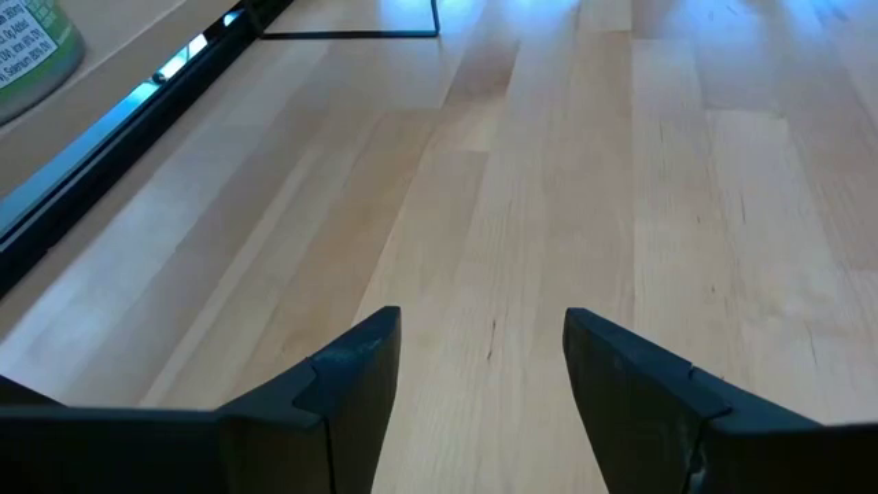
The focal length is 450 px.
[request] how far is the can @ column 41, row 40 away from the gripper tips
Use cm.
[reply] 15
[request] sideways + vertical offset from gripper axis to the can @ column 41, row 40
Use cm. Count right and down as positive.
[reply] -12, -7
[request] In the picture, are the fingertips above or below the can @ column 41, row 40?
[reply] below
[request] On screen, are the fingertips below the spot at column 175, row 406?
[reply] no
